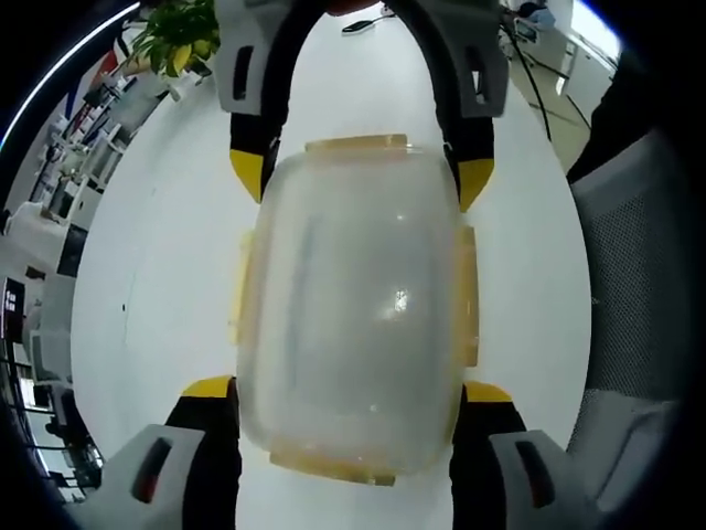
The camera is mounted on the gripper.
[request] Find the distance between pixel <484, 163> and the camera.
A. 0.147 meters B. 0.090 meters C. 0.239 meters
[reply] B. 0.090 meters
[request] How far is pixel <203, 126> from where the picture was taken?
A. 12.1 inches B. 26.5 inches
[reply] A. 12.1 inches
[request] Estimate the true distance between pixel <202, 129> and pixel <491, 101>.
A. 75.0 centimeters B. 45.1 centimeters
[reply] B. 45.1 centimeters
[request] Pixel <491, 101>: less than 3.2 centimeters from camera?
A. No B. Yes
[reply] A. No
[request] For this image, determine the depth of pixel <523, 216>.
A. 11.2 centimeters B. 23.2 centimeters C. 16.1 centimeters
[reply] C. 16.1 centimeters
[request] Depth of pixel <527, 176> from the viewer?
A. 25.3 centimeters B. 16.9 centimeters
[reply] B. 16.9 centimeters
